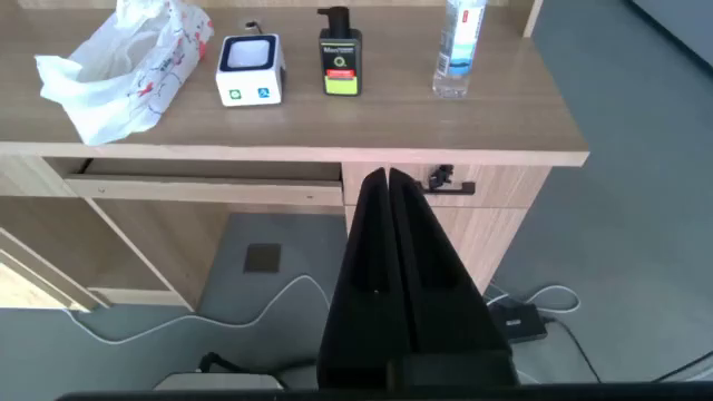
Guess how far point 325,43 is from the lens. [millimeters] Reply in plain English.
512 mm, roughly.

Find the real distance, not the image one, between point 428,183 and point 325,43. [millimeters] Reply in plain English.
252 mm

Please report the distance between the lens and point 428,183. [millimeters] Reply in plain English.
That's 547 mm.

